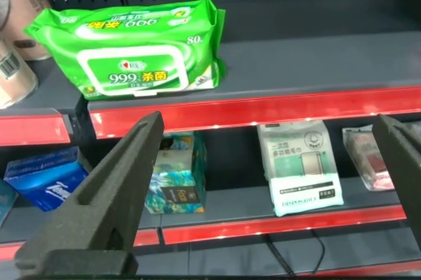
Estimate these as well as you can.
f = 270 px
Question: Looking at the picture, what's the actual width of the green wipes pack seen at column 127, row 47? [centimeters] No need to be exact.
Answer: The green wipes pack seen at column 127, row 47: about 11 centimeters.

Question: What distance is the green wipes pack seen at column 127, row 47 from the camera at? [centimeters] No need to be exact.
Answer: Roughly 30 centimeters.

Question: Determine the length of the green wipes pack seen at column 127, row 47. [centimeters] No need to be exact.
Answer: I'd put the green wipes pack seen at column 127, row 47 at 19 centimeters.

